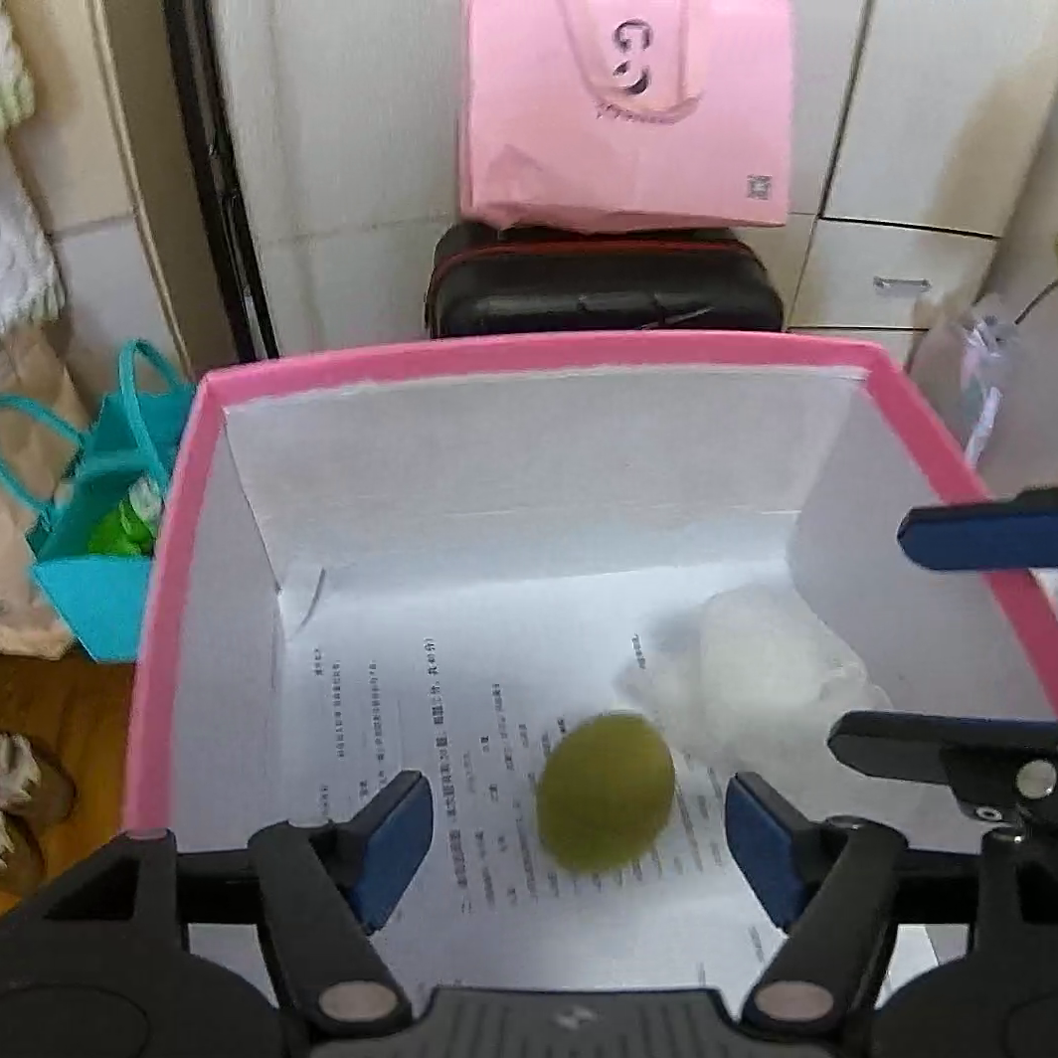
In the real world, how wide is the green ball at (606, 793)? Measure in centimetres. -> 4.0
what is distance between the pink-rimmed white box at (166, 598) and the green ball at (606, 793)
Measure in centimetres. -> 12.4
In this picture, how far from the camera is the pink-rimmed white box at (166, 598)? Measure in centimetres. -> 14.3
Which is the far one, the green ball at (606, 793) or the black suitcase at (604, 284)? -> black suitcase
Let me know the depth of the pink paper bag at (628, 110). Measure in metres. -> 0.578
